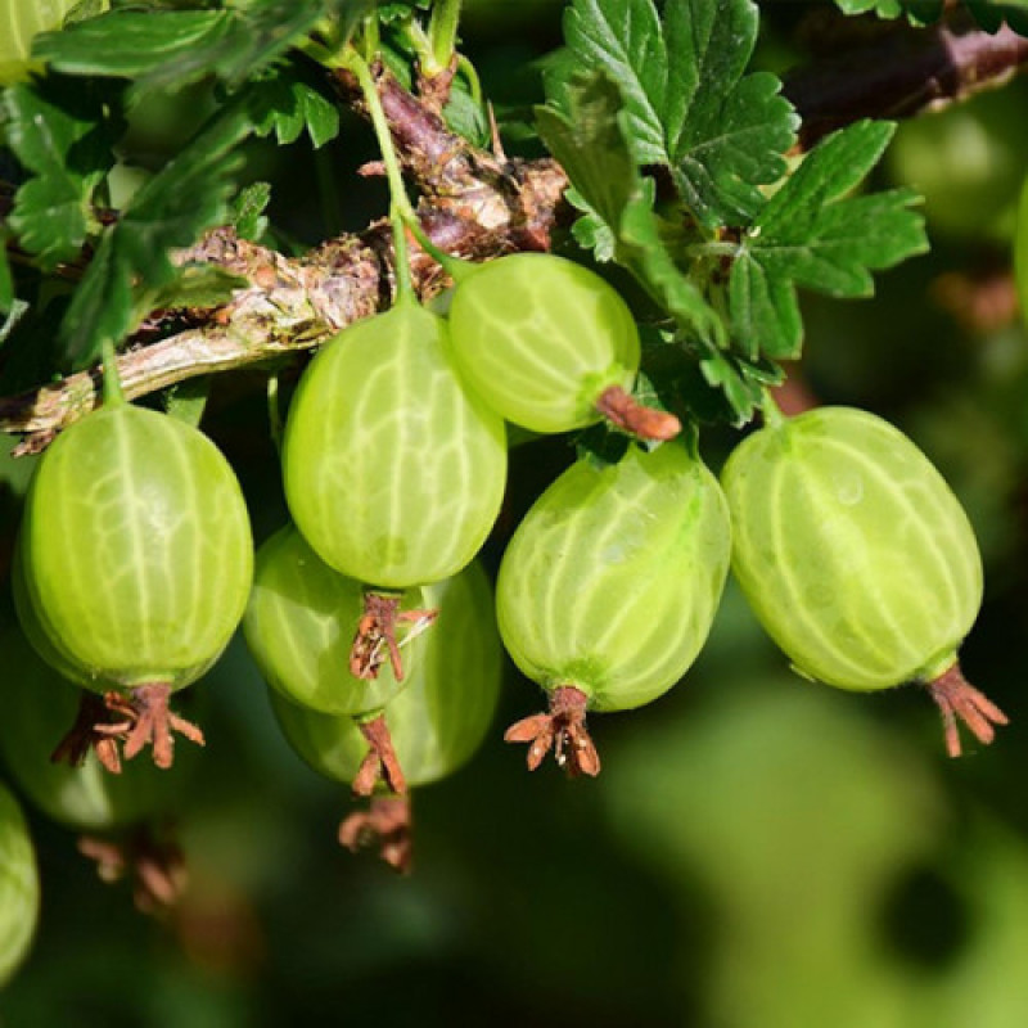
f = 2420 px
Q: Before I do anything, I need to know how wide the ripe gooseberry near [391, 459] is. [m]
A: 0.016 m
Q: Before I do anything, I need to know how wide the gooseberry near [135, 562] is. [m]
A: 0.017 m
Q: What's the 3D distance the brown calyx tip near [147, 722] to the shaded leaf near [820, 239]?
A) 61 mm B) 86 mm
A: A
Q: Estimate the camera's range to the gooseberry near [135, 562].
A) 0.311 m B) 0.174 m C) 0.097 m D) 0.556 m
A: B
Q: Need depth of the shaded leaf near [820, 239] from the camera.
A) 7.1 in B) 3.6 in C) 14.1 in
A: A
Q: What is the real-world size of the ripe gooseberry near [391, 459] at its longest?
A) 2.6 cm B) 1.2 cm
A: A
